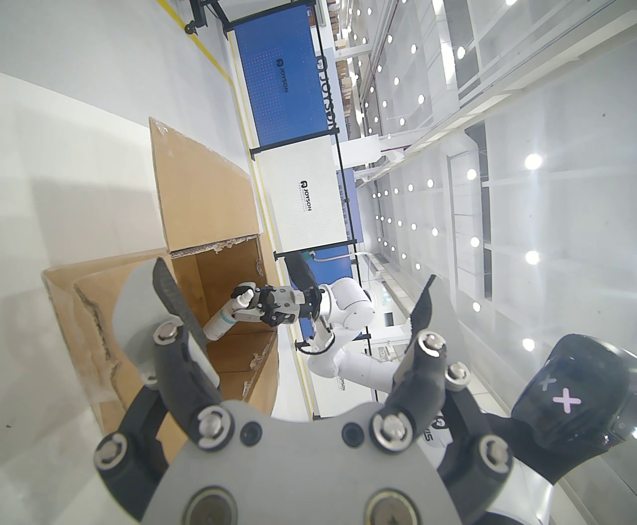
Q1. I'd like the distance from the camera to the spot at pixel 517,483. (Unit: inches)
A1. 13.5

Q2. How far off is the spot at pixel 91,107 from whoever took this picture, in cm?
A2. 32.2

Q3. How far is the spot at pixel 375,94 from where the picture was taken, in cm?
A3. 670.5

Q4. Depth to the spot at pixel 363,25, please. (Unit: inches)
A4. 227.3

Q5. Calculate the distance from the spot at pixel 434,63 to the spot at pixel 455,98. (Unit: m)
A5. 0.826

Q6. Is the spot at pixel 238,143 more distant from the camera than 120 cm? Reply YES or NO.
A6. YES

